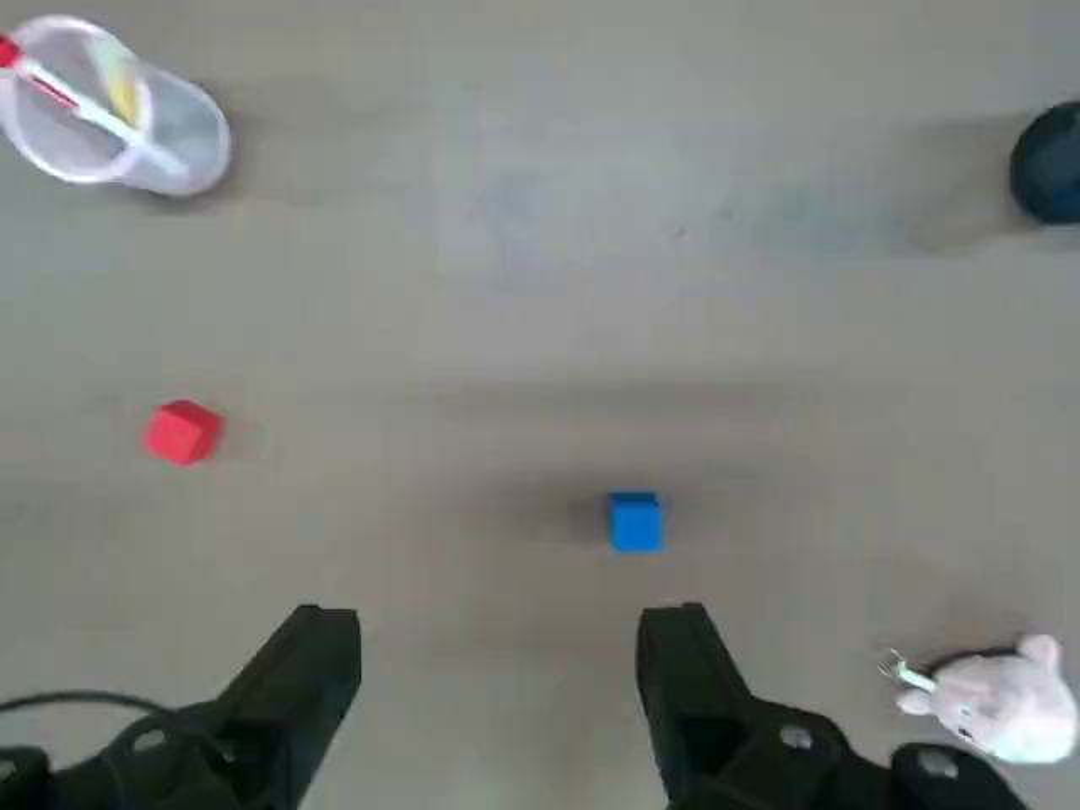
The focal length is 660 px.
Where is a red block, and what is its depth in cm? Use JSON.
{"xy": [181, 434], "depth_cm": 47.8}
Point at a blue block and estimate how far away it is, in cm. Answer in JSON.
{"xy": [631, 510], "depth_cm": 47.7}
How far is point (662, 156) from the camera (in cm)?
45.6
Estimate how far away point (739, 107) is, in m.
0.448
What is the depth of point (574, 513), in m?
0.512
